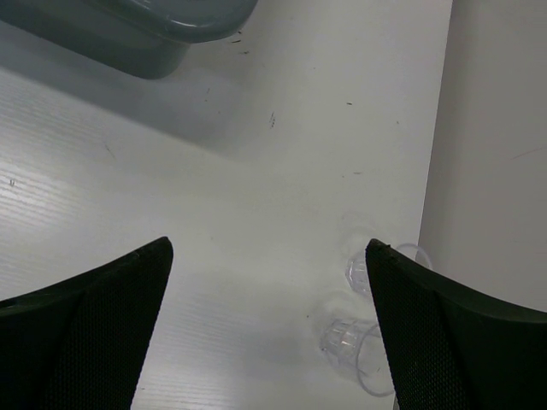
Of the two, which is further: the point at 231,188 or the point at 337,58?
the point at 337,58

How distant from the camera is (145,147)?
29.1 centimetres

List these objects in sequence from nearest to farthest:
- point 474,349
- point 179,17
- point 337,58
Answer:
point 474,349 < point 179,17 < point 337,58

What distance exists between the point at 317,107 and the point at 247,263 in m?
0.19

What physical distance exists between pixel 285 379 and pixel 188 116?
0.27 metres

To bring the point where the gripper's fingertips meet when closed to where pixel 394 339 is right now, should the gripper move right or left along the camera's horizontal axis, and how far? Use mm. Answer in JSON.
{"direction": "right", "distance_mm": 43}

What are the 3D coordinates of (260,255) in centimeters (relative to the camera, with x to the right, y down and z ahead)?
(-2.0, 5.2, 32.7)

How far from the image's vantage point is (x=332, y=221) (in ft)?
1.21

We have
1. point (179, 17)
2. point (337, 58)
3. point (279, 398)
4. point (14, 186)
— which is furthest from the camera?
point (337, 58)

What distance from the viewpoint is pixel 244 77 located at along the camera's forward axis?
34.1 cm

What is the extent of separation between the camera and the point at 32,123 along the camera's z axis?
0.841 feet

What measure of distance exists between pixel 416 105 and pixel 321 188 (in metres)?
0.20

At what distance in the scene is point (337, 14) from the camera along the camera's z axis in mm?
403

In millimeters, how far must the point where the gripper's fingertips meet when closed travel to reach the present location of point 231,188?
180

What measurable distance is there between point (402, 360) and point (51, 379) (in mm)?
94

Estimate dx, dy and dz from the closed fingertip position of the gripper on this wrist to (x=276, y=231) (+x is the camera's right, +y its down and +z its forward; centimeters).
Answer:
(0.1, 1.0, 18.9)

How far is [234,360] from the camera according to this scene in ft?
1.00

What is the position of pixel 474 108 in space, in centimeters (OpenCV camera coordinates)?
(26.1, -12.6, 44.7)

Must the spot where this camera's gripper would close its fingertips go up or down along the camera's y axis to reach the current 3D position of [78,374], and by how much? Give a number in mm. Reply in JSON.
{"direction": "down", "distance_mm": 23}

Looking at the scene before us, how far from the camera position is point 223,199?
31.7 cm

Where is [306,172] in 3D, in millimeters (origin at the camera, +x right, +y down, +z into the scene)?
(27, -33, 360)

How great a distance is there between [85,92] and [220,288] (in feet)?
0.67

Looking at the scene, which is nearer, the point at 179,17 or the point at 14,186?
the point at 179,17

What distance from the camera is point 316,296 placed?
13.78 inches

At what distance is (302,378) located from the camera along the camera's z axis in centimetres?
33.3

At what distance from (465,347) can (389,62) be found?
43.5cm
